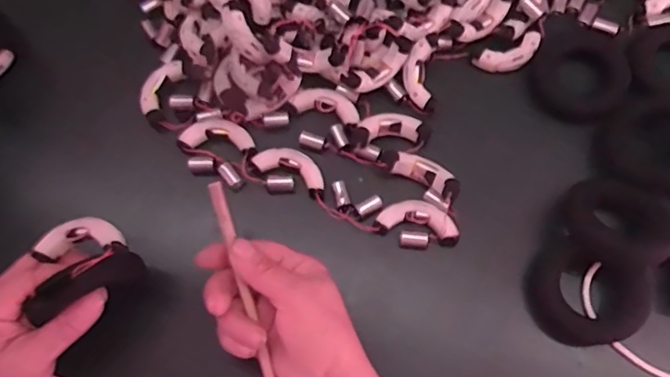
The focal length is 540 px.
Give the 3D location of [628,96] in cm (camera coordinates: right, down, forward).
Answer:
(22.0, -6.9, 40.9)

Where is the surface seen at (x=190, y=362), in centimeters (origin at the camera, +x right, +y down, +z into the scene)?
(-10.8, 13.0, 40.0)

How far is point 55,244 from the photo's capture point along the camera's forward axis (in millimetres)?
337

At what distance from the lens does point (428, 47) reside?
1.369ft

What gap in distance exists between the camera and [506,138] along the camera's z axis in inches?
17.02

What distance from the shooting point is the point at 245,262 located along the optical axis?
0.331 m

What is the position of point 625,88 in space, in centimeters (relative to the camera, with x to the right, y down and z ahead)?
(22.0, -7.5, 41.2)

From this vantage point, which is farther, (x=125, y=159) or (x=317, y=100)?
(x=125, y=159)

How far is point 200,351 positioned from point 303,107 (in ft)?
0.663

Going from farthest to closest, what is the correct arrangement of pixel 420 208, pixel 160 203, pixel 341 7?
pixel 160 203
pixel 341 7
pixel 420 208

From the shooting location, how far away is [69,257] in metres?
0.345

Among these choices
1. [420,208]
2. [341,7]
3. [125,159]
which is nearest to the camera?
[420,208]

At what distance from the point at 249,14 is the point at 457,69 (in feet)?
0.561

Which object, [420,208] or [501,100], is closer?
[420,208]

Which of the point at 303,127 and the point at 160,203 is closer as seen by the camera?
the point at 303,127

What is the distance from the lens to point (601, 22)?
43.7cm

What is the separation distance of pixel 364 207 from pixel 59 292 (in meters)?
0.205

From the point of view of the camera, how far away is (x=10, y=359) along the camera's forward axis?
1.024ft

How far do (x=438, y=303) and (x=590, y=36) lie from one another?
0.248 meters

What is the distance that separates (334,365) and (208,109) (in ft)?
0.735

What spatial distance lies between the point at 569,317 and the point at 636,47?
22.4 cm

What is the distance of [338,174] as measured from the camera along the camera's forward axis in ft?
1.329

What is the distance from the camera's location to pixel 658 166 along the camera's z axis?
389 millimetres
